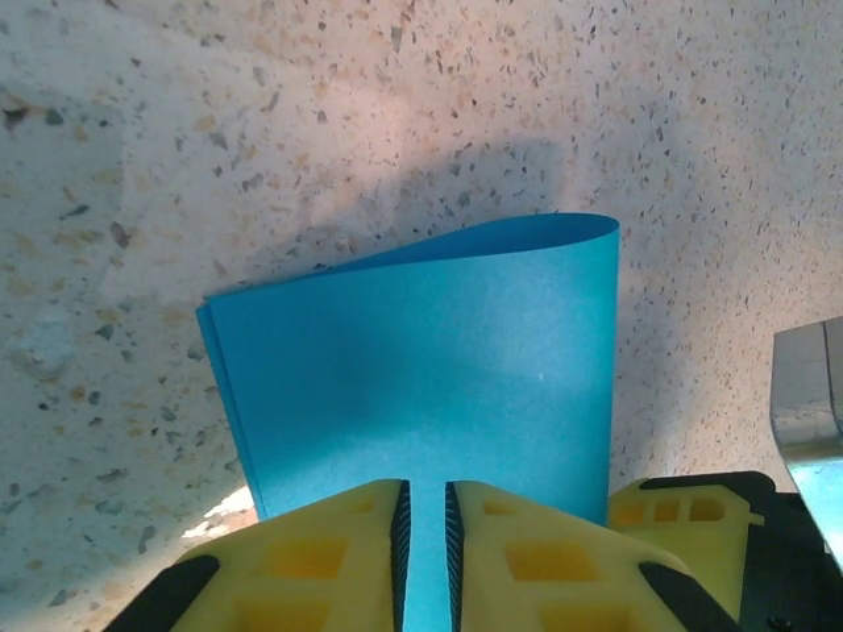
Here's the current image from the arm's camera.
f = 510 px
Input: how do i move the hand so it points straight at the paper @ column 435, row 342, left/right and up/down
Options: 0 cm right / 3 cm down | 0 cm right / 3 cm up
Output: 0 cm right / 3 cm up
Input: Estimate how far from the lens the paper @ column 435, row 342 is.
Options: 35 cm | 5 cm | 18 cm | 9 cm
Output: 9 cm
